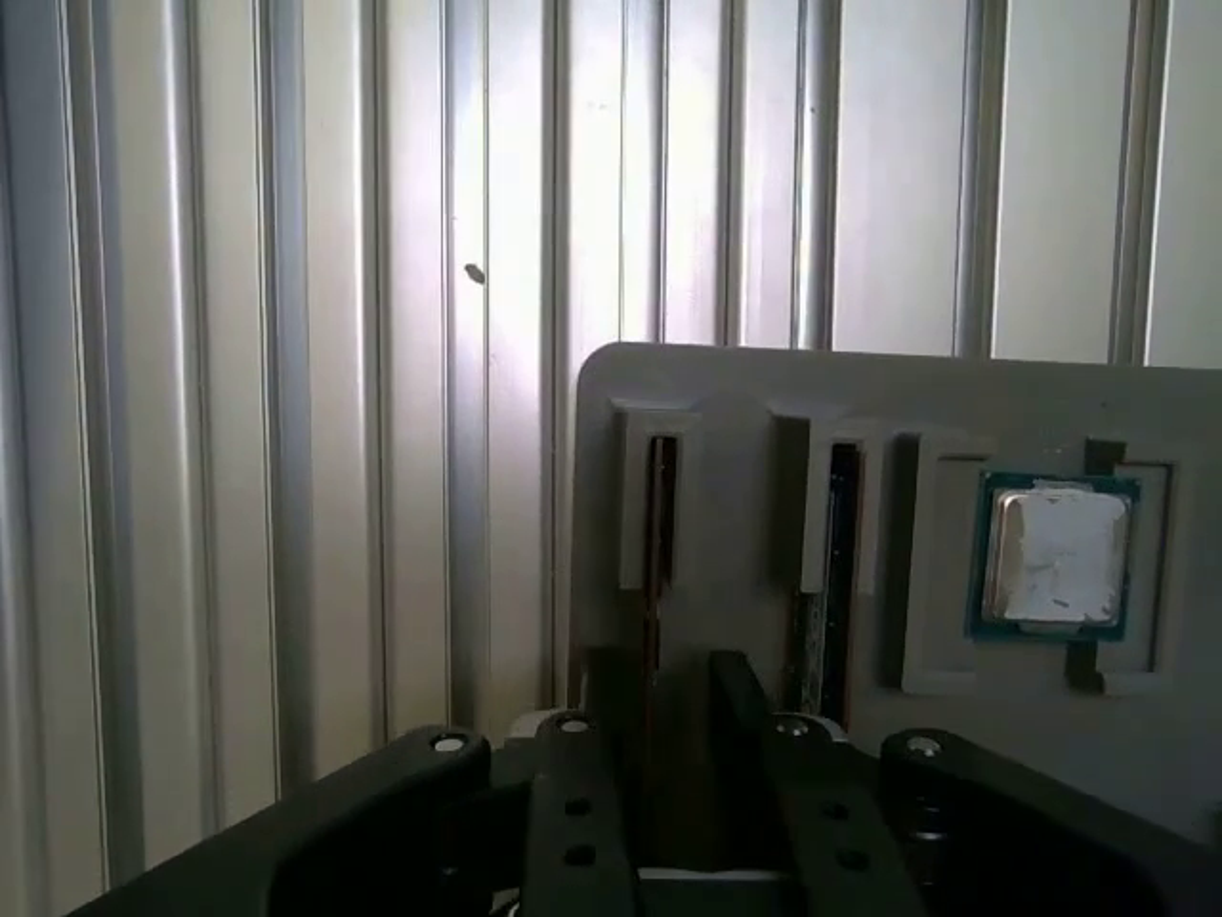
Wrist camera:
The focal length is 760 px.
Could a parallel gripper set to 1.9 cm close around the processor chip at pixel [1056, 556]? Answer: No.
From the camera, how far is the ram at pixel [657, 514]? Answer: 14.8 cm.
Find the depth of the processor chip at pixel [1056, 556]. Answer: 16.3 cm.
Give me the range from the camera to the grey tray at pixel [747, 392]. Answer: 16.6 cm.
